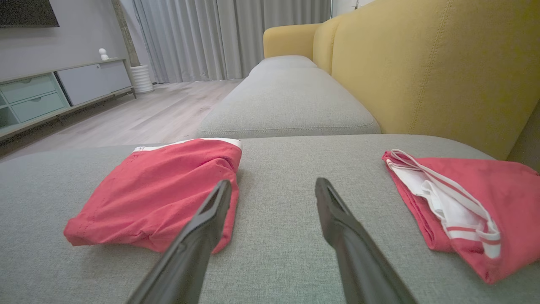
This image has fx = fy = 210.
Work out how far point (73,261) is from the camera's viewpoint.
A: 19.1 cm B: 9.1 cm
A: 19.1 cm
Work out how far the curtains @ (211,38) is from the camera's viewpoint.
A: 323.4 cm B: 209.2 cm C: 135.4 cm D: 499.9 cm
A: 323.4 cm
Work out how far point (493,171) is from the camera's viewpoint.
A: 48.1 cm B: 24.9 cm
B: 24.9 cm
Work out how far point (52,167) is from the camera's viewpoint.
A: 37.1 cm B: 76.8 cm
A: 37.1 cm
